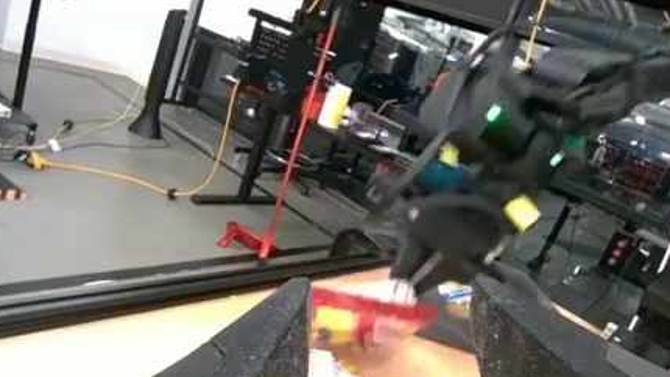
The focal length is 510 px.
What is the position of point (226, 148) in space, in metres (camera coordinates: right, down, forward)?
(-0.822, -0.299, 3.870)

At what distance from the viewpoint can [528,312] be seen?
8.5 centimetres

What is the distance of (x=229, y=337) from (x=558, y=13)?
363.7cm

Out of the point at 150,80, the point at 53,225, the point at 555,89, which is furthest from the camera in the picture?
the point at 150,80

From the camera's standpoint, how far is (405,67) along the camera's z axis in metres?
3.627

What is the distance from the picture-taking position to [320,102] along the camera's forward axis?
2.508 meters

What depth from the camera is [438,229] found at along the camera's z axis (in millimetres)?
425

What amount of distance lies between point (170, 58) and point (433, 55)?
1.829m

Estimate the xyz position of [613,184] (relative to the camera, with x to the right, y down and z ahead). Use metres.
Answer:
(1.748, -0.023, 3.127)

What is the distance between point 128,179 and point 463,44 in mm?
2296

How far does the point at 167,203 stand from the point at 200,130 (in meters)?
1.524

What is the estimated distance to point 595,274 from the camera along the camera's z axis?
3.145 m

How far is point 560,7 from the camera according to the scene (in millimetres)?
3206

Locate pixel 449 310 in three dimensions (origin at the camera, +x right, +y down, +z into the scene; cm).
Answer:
(13.4, 14.3, 58.2)

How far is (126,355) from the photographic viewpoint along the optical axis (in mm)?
385

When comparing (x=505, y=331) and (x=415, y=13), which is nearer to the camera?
(x=505, y=331)

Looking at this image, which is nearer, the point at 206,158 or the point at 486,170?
the point at 486,170

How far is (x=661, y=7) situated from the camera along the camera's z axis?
2904mm

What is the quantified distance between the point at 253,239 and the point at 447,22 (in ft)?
6.580

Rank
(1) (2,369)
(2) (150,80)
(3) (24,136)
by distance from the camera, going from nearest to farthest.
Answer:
1. (1) (2,369)
2. (3) (24,136)
3. (2) (150,80)

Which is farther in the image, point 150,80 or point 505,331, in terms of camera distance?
point 150,80

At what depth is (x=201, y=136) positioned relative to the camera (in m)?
3.988

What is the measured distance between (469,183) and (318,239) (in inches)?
101.85
